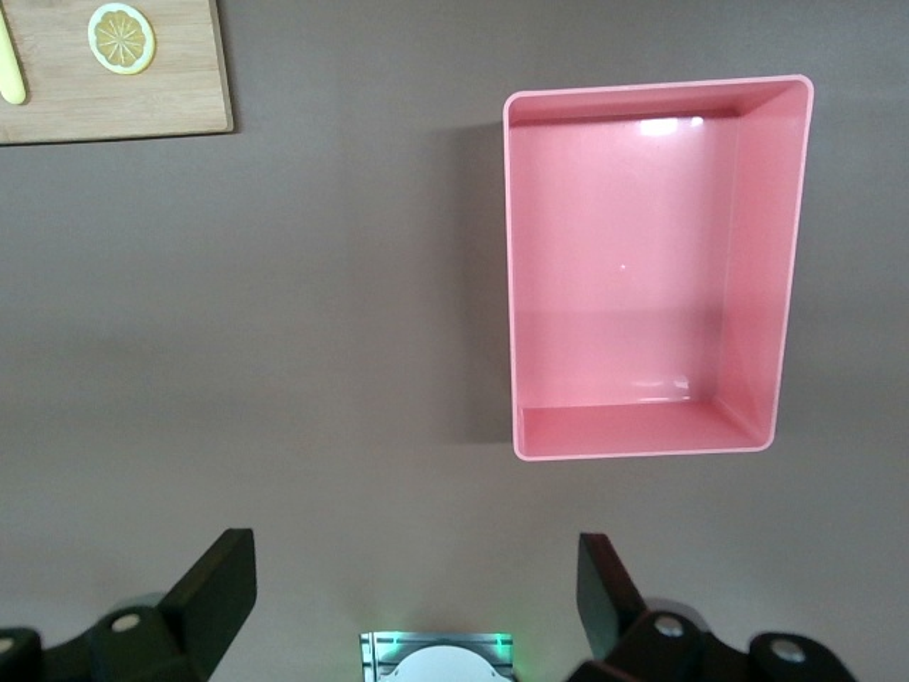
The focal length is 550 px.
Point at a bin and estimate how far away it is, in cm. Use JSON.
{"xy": [760, 256], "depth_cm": 50.0}
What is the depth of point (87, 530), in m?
0.669
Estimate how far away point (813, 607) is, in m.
0.672
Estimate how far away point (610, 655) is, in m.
0.095
